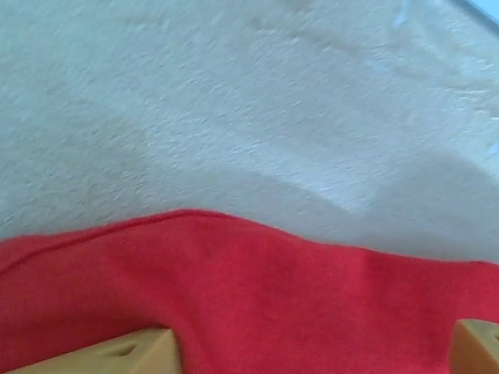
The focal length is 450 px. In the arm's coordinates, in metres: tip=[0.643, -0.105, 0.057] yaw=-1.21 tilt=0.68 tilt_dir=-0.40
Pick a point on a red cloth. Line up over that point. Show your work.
Red cloth: pixel (314, 343)
Going straight down, the gripper lands at: (276, 319)
Gap right in the image: about 0.010 m
Gap up in the image: about -0.007 m
Image right, in the arm's axes = (cos(yaw), sin(yaw)) = (cos(-1.21), sin(-1.21)) = (0.353, -0.936)
Image up, in the arm's axes = (-sin(yaw), cos(yaw)) = (0.936, 0.353)
Move = gap right * image right + gap up * image up = 0.010 * (0.353, -0.936) + (-0.007) * (0.936, 0.353) = (-0.003, -0.012) m
Target = tip + move = (0.643, -0.105) + (-0.003, -0.012) = (0.640, -0.117) m
Distance to move = sqrt((-0.003)^2 + (-0.012)^2) = 0.012 m
Lined up to begin with (within 0.02 m)? 0.012 < 0.02, so yes
